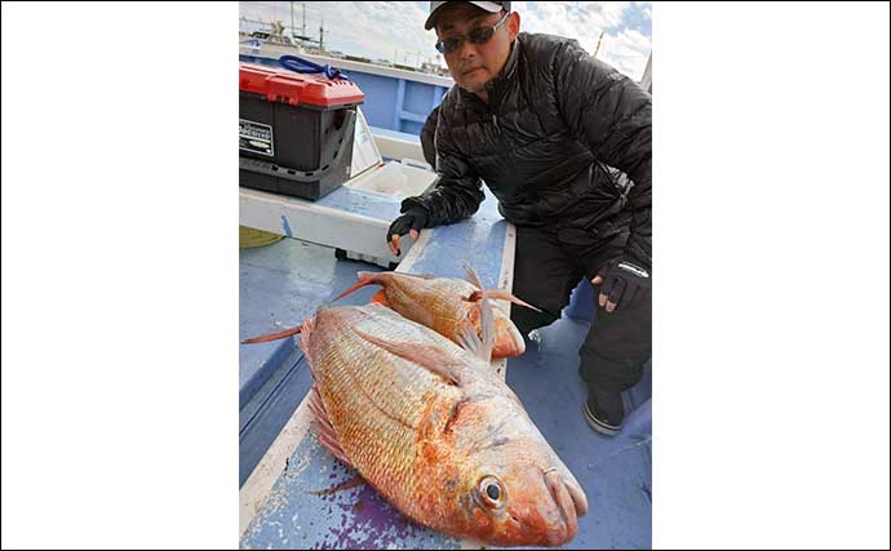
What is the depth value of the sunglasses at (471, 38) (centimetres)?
98.2 centimetres.
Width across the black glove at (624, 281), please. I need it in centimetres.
8.5 centimetres.
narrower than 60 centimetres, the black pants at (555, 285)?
Yes.
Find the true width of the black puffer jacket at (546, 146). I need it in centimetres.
46.6 centimetres.
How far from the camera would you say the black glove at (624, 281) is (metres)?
0.874 metres.
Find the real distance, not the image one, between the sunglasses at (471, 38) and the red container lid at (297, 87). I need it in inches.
14.8 inches.
